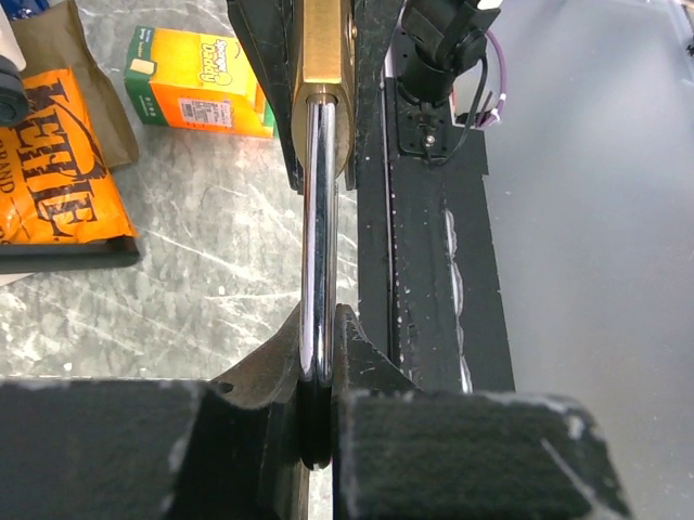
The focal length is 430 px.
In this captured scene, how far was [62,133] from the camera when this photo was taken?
355 millimetres

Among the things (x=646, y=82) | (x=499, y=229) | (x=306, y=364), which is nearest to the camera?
(x=306, y=364)

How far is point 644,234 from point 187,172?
1.796 feet

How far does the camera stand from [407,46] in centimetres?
54.5

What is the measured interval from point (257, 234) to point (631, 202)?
0.470 meters

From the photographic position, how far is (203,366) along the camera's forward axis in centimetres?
37.9

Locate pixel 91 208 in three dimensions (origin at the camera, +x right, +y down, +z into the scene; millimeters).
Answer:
(-212, -45, 352)

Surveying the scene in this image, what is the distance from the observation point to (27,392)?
0.034m

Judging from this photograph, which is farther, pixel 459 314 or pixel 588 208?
pixel 588 208

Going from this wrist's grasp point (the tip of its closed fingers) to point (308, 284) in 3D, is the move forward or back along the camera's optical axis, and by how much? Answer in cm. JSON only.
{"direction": "back", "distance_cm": 5.4}

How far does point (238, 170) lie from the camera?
456 mm

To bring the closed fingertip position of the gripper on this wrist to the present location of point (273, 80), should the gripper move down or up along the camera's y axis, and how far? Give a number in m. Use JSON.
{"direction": "up", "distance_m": 0.074}

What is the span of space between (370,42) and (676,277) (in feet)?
1.824

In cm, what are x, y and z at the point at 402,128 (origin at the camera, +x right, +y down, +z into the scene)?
(6.8, -15.9, 50.2)

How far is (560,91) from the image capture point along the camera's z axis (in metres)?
0.587

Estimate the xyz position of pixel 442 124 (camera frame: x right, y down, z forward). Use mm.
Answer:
(119, -169, 516)

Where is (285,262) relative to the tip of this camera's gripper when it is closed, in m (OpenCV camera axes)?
(-0.054, -0.018, 0.279)

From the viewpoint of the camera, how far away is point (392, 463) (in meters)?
0.031

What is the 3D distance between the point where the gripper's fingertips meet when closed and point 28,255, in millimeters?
282

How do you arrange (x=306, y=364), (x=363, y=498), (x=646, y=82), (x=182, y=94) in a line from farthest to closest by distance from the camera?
(x=646, y=82)
(x=182, y=94)
(x=306, y=364)
(x=363, y=498)

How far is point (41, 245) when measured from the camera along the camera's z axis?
32.1 cm

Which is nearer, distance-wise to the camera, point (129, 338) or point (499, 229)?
point (129, 338)

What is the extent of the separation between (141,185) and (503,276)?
1.290ft

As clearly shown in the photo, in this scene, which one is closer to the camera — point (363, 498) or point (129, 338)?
point (363, 498)

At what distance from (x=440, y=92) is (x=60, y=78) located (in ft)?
1.281

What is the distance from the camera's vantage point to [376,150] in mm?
502

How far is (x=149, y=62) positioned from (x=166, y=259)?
0.624 ft
